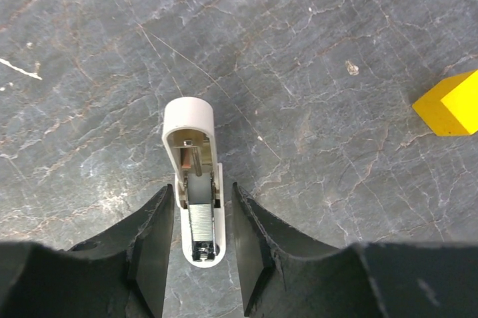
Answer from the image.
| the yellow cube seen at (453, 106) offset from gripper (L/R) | Right by 13 cm |
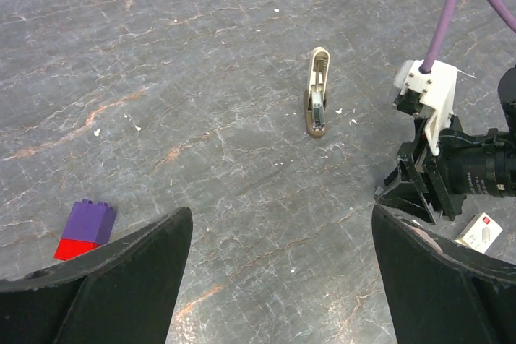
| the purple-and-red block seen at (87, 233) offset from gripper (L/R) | Left by 19 cm |
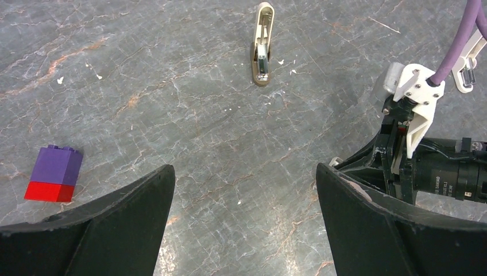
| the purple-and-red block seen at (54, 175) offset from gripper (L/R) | Left by 21 cm |
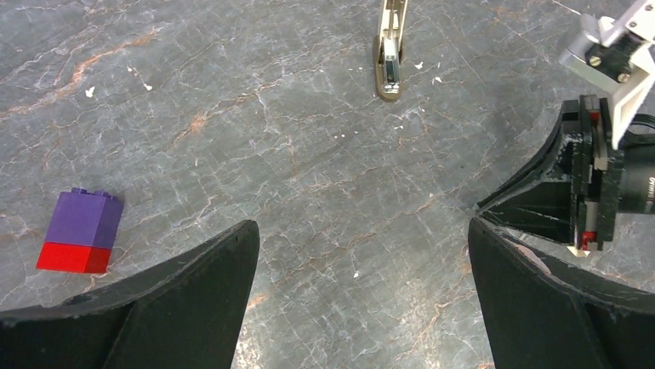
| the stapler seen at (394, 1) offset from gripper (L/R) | Right by 3 cm |
